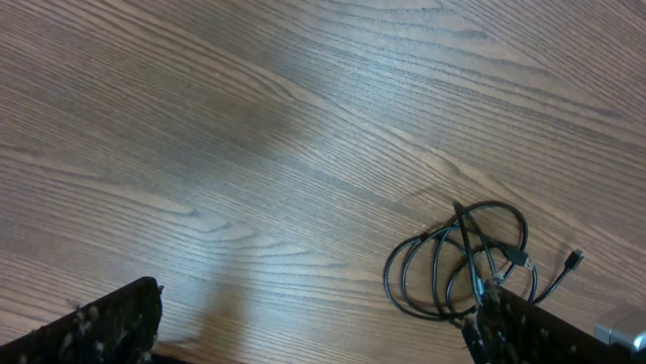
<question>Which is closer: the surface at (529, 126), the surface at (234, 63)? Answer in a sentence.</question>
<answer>The surface at (234, 63) is the nearer one.</answer>
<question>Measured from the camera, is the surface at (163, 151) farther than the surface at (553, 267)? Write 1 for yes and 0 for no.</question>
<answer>0</answer>
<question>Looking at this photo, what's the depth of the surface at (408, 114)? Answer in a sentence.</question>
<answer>The depth is 33.5 cm.</answer>
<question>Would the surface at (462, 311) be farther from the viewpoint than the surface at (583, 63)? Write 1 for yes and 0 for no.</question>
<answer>1</answer>
